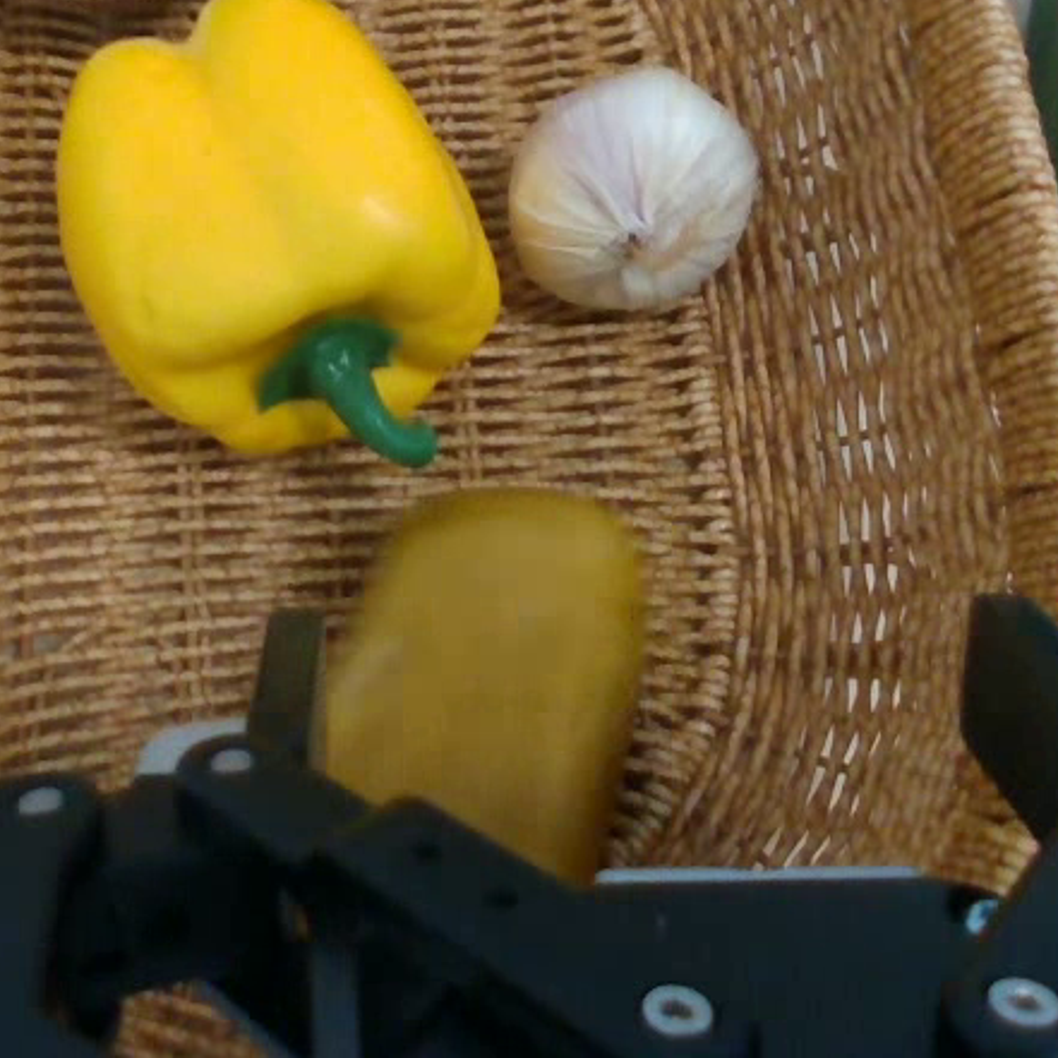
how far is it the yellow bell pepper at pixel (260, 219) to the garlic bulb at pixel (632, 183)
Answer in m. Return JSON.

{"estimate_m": 0.076}

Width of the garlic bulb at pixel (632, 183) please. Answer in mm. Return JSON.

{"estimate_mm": 46}

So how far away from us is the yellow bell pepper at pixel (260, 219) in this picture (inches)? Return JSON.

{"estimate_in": 9.8}

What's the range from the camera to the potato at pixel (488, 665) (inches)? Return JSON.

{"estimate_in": 10.3}

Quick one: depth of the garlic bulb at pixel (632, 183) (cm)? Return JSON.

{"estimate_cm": 27.9}

